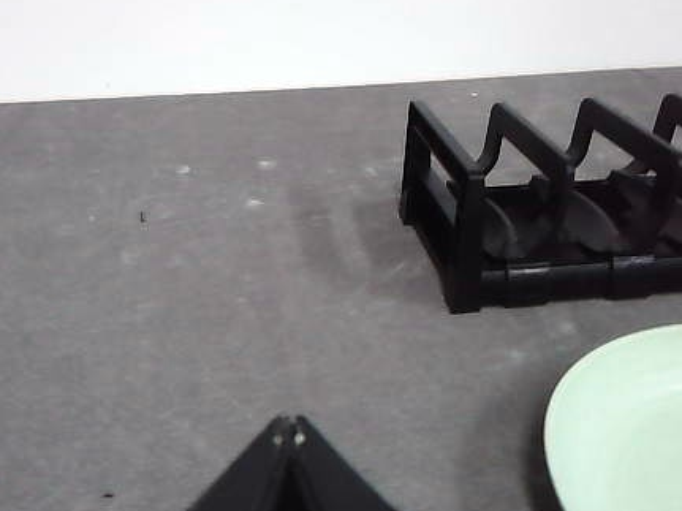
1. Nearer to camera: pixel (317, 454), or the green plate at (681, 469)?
Pixel (317, 454) is closest.
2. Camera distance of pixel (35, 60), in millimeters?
It's about 673 mm away.
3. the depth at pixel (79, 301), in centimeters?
Its depth is about 37.9 cm.
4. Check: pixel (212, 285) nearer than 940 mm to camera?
Yep.
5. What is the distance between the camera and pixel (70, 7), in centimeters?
Somewhere near 65.8 cm.
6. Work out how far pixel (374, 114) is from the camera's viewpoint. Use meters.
Roughly 0.660 m.
